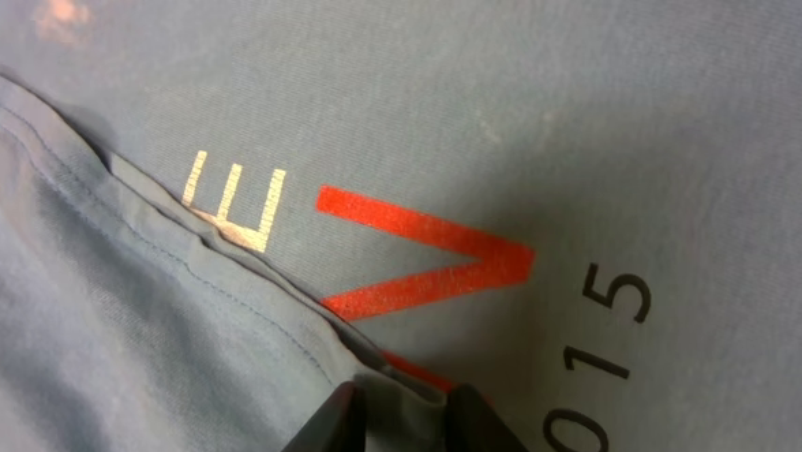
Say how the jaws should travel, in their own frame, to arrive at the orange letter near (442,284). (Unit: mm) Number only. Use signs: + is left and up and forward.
(-9, 18, 21)

